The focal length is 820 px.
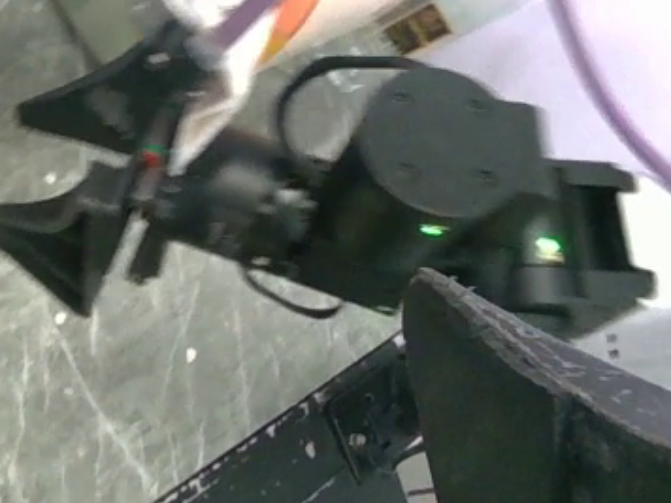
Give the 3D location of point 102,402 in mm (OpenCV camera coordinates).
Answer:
(-152, 98, 521)

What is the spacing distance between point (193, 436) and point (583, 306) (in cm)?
31.3

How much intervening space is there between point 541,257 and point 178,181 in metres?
0.151

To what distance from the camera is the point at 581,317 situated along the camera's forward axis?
1.177 ft

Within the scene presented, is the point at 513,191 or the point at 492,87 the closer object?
the point at 513,191

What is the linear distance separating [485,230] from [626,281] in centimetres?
7.6

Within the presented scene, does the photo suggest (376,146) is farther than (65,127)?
No

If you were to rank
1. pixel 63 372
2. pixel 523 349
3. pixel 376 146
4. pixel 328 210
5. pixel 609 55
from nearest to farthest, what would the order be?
pixel 523 349
pixel 376 146
pixel 328 210
pixel 63 372
pixel 609 55

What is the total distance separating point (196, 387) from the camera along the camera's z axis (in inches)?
22.82

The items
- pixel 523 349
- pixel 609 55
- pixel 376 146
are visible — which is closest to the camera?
pixel 523 349

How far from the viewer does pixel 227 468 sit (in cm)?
58.3

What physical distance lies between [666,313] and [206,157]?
8.18 inches

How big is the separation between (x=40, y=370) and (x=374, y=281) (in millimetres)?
255

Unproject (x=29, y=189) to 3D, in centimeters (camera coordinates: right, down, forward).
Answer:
(-20.3, -4.0, 51.4)

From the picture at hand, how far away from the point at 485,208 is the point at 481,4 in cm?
44.7

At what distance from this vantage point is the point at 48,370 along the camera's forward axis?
49.6cm

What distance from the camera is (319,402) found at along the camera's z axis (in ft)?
2.186

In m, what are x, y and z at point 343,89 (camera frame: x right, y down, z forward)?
(0.006, -0.159, 0.800)

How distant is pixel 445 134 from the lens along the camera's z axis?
28.3 cm

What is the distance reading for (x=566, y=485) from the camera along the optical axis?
0.092 meters

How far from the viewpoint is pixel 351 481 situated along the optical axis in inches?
26.27

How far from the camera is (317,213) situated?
33.0 centimetres

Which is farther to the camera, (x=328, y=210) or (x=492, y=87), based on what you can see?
(x=492, y=87)
